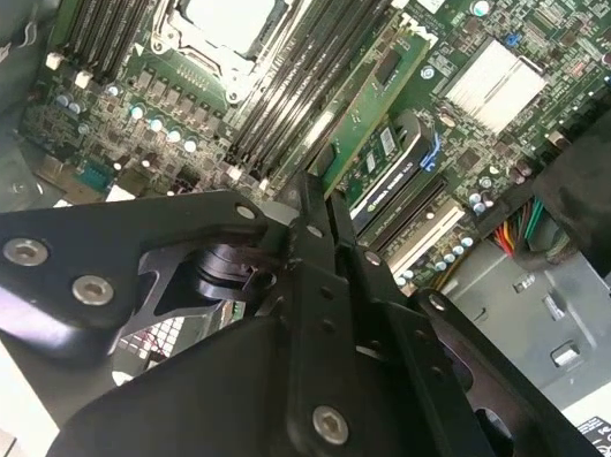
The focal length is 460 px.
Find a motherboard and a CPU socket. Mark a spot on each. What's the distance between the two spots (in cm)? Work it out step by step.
Motherboard: pixel (268, 61), depth ≈ 28.5 cm
CPU socket: pixel (229, 10), depth ≈ 26.7 cm
Offset in the image plane ≈ 3.2 cm
Depth offset = 28.5 - 26.7 = 1.8 cm
Distance = sqrt(offset in the image plane^2 + depth offset^2) = sqrt(3.2^2 + 1.8^2) = 3.7 cm
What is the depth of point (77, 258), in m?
0.078
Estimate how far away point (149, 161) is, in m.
0.331
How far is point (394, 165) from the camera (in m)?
0.242
